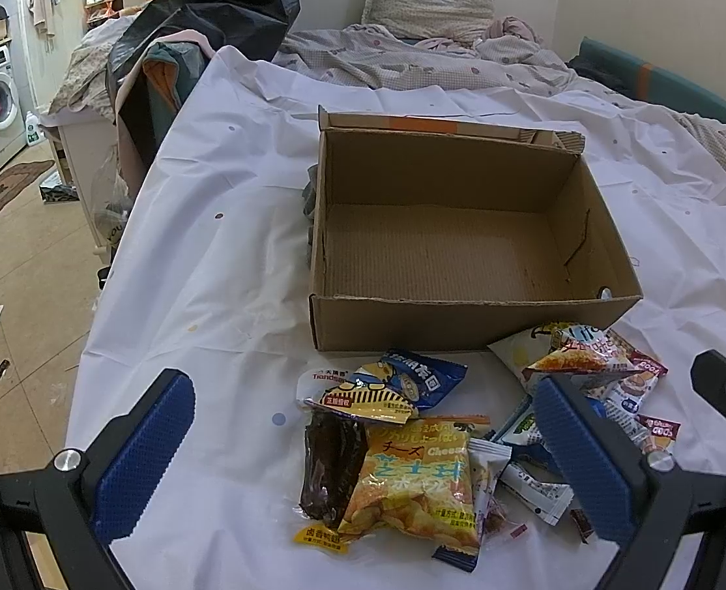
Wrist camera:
Work out which of the spot at (624,338) and the spot at (371,564) is closer to the camera.
Answer: The spot at (371,564).
How far apart are the spot at (371,564) and the spot at (624,338) in real space, point to point in meters?
Answer: Around 0.320 meters.
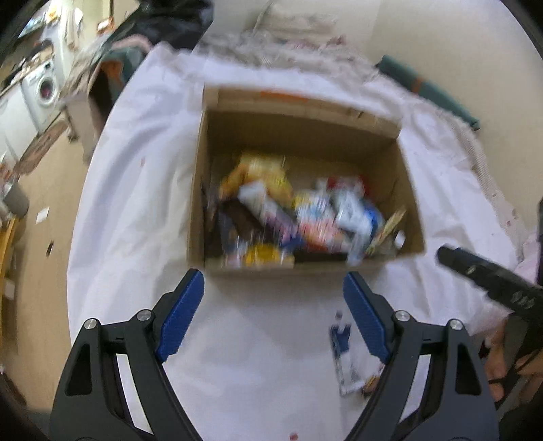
How far apart are the spot at (219,107) and the spot at (107,296) in real space, point to point in meters?
Answer: Around 0.276 meters.
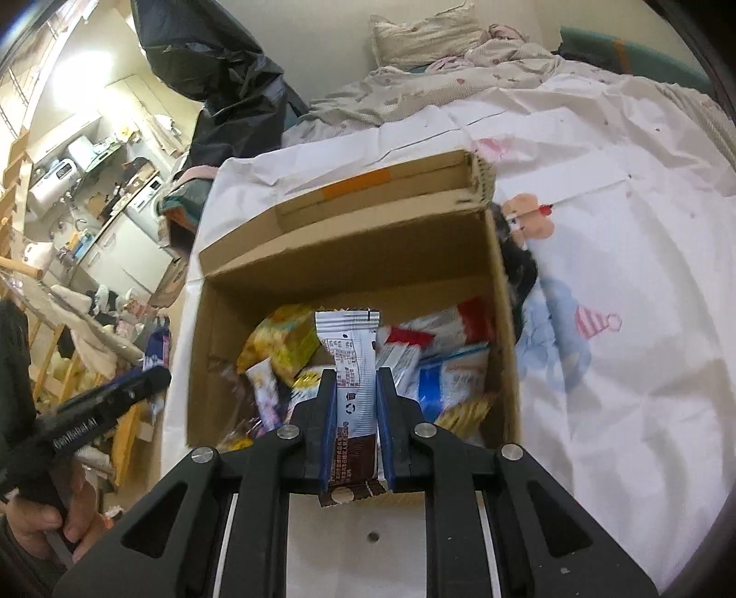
How far apart are the spot at (479,303) and the spot at (139,151) in real space, point to point in meters?
Answer: Around 3.368 meters.
